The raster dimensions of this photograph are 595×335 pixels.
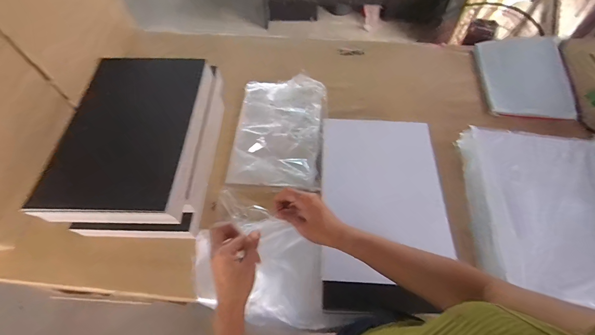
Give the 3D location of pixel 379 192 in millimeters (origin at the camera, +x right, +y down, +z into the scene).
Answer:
(214, 66, 786)

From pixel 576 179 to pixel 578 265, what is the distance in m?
0.210

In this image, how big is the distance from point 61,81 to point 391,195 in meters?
0.916

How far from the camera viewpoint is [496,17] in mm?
1283

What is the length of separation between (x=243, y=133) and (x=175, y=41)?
0.532m

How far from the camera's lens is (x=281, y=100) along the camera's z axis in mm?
862

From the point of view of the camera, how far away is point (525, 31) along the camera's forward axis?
1.144m

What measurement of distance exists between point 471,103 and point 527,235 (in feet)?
1.473

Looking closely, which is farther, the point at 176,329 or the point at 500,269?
the point at 176,329

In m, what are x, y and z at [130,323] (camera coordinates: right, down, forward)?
(-0.880, 0.825, 1.587)

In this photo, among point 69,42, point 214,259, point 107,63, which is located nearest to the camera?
point 214,259

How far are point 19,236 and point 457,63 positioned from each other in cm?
122.6

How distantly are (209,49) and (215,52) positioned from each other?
0.074 ft

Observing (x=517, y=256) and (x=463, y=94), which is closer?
(x=517, y=256)

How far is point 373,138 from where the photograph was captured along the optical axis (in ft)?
2.433

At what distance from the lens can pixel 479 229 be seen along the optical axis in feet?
2.092

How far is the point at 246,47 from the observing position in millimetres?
1126

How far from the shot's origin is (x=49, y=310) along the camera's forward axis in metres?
1.541

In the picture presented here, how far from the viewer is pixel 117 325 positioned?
5.150 feet

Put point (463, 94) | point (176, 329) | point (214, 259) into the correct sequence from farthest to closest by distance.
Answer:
point (176, 329), point (463, 94), point (214, 259)

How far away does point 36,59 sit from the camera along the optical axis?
0.729 m

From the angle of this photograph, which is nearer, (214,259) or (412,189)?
(214,259)

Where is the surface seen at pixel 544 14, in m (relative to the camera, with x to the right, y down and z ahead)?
(1.407, -0.870, 1.713)
